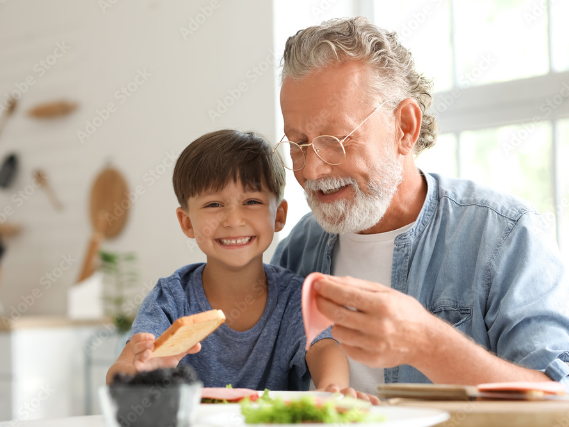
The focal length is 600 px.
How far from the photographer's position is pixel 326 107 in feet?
5.17

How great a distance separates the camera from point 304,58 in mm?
1641

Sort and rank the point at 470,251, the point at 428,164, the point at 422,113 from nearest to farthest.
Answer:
the point at 470,251 → the point at 422,113 → the point at 428,164

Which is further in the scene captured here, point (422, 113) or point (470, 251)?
point (422, 113)

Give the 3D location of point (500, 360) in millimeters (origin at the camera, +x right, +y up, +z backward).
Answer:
(439, -299, -1229)

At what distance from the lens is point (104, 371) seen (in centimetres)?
337

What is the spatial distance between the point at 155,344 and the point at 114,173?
8.69 ft

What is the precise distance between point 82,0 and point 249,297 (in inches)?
109

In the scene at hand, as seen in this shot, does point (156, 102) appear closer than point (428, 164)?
No

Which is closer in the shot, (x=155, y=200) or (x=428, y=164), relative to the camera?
(x=428, y=164)

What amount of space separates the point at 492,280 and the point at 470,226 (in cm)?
18

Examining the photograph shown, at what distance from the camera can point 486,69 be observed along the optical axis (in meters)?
2.64

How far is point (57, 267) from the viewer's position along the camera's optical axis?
12.7 feet

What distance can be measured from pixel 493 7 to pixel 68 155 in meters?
2.63

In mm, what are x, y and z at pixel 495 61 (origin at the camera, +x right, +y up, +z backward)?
(917, 662, -2621)

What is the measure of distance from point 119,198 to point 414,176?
7.41 ft

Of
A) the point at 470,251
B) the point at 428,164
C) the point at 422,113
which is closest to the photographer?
the point at 470,251

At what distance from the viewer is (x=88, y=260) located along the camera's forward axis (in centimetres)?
370

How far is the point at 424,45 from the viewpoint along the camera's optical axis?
9.23ft

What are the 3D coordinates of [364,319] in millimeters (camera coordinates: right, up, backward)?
(146, -193, -1103)

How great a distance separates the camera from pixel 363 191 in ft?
5.30

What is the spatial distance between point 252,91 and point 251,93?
1cm

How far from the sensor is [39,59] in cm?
397
